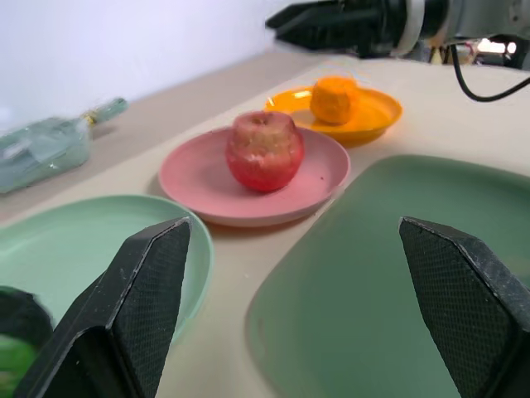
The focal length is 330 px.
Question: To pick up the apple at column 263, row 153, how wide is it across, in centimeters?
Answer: Close to 7.3cm.

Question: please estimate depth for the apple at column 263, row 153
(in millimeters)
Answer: Roughly 289mm.

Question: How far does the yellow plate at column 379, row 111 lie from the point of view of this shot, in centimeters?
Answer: 47.2cm from the camera.

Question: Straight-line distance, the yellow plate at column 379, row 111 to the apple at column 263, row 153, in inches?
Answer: My estimate is 10.4in.

